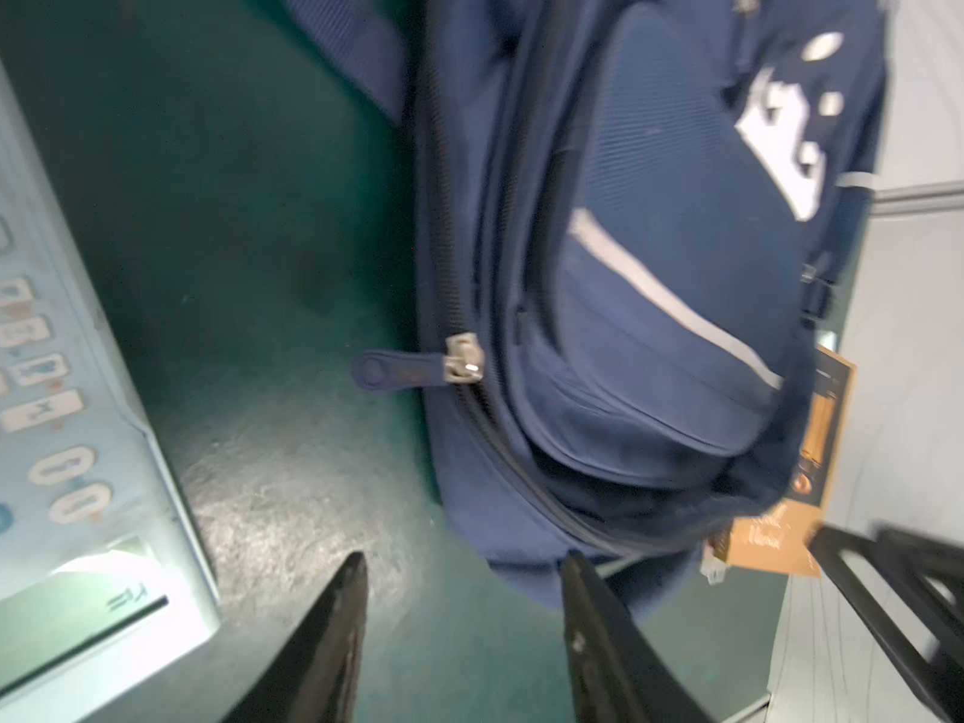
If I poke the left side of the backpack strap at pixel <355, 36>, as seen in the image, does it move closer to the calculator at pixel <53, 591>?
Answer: No.
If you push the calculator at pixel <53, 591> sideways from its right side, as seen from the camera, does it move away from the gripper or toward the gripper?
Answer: Away from the gripper.
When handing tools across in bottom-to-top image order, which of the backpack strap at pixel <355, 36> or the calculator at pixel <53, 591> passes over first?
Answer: The calculator.
